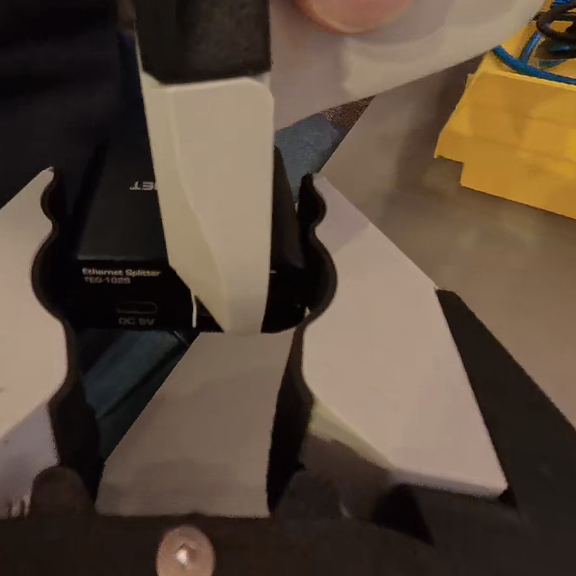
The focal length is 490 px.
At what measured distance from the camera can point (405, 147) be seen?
1.270 ft

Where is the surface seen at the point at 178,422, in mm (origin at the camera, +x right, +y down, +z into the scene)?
(-66, 77, 294)

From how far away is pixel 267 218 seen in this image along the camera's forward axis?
74 millimetres

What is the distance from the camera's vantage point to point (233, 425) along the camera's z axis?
29.3 cm

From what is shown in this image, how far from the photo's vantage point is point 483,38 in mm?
74

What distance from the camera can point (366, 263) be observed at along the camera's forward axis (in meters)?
0.10

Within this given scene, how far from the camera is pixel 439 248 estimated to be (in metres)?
0.34

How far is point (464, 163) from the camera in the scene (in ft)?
1.12

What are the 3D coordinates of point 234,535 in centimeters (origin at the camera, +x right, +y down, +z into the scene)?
(-0.6, 2.5, 5.5)

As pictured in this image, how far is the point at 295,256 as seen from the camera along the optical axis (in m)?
0.10

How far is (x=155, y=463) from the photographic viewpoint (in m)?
0.28

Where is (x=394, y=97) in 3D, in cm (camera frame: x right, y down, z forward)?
(8.5, -15.8, 41.3)
